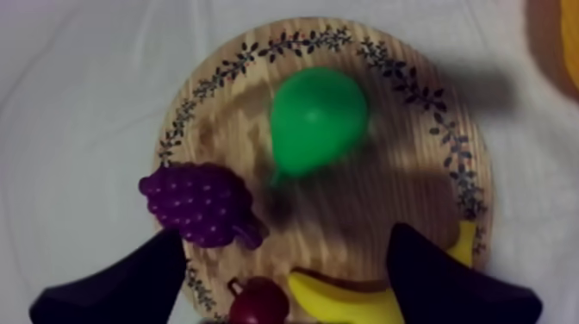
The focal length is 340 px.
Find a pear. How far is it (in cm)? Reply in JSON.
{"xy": [317, 121], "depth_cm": 19.9}
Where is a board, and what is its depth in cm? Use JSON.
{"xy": [406, 172], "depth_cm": 23.0}
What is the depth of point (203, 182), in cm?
25.7
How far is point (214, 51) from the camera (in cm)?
29.5
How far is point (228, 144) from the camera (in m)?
0.29
